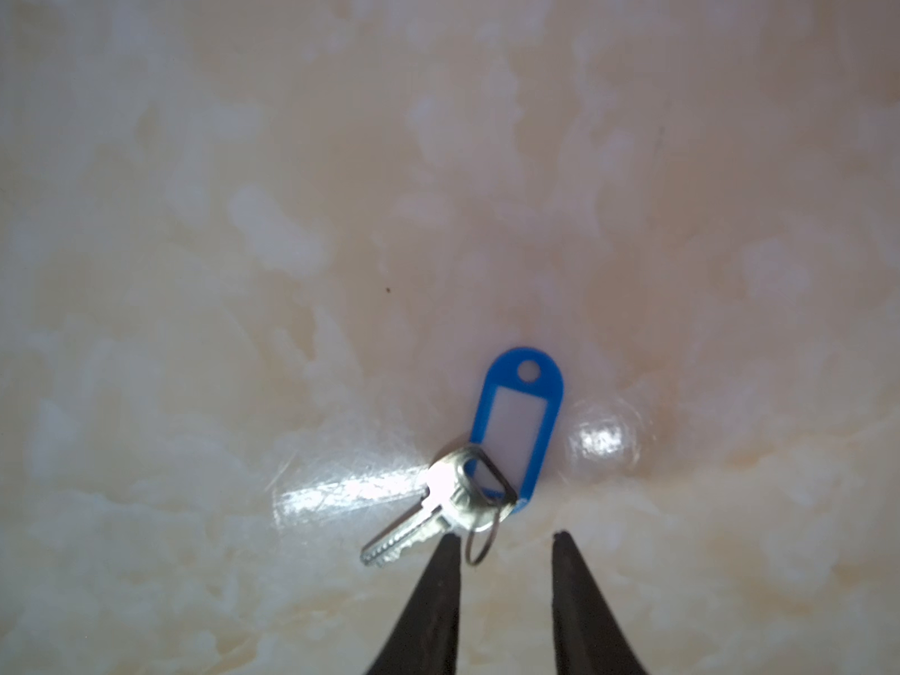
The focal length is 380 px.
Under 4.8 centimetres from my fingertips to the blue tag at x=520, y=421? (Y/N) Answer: Y.
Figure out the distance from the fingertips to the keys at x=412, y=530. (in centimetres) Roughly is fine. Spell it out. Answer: Three centimetres.
